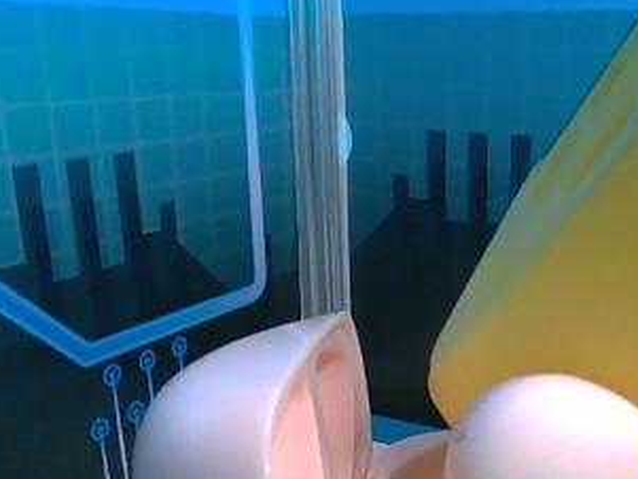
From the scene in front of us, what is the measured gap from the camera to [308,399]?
0.076m

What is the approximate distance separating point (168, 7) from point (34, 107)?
0.149 m

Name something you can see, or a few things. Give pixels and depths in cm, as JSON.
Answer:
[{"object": "pale pink earbud", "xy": [552, 471], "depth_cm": 6.0}]

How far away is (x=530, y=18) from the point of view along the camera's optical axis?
708mm

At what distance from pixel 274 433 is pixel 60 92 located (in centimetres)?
60.0

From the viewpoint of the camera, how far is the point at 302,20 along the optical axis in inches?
31.82

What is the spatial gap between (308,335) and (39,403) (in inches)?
23.23

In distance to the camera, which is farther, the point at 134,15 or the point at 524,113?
the point at 524,113

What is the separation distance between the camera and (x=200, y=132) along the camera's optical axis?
0.738 metres

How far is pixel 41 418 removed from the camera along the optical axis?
0.629m

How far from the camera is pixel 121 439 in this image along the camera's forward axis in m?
0.692

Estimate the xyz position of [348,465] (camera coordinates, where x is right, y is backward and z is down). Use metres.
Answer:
(0.003, -0.081, 0.022)

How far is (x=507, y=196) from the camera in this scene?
0.752m

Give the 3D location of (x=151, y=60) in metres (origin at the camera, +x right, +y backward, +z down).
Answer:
(-0.128, -0.690, -0.140)

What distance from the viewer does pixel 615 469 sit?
0.059 meters

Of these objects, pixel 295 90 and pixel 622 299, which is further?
pixel 295 90

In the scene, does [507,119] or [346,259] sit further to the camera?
[346,259]

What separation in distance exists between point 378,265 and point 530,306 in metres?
0.788
